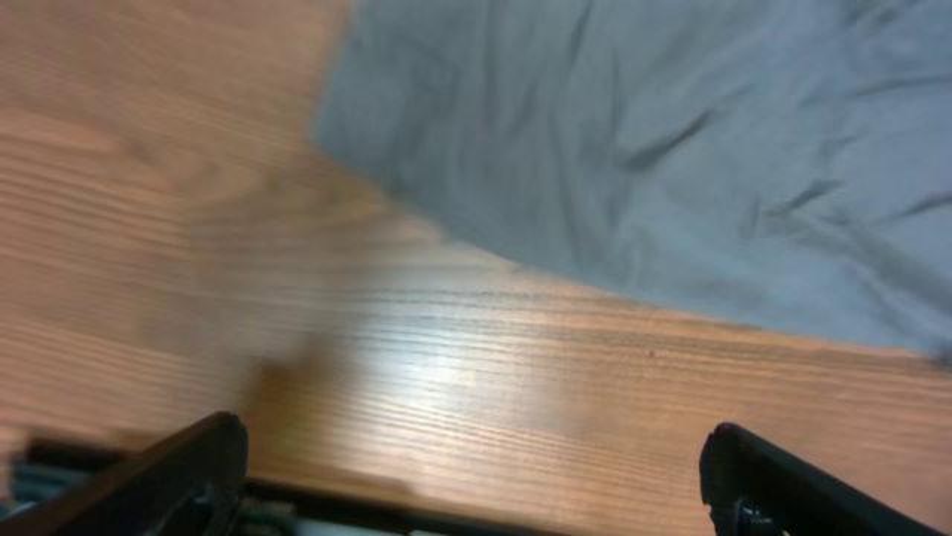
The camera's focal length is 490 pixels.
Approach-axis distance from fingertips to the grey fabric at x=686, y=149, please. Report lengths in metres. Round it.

0.18 metres from the fingertips.

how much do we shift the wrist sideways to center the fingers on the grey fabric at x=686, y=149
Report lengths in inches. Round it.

It's 4 inches right.

